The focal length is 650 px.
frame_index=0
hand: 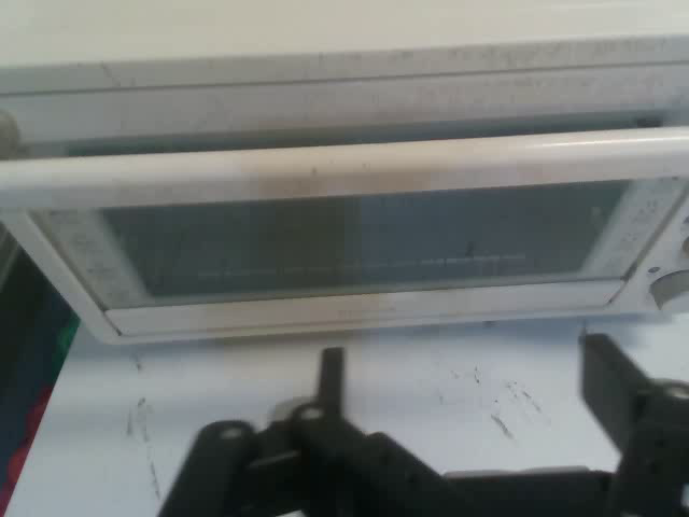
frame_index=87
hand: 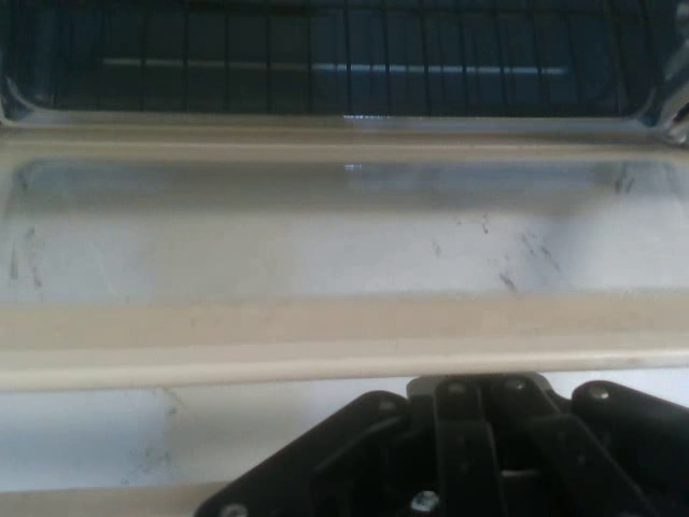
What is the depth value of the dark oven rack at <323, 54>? 16.6 in.
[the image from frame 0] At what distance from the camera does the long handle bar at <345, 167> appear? 11.4 in.
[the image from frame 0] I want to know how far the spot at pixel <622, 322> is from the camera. 22.6 in.
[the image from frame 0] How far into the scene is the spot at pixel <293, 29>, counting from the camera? 12.2 in.
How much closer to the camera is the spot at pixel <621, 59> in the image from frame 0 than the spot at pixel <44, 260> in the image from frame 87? 2.7 in.
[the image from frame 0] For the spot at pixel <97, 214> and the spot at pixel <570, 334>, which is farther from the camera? The spot at pixel <570, 334>.
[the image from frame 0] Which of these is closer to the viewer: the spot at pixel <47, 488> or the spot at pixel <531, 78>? The spot at pixel <531, 78>.
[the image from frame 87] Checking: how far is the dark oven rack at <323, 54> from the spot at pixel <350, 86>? 1.1 in.
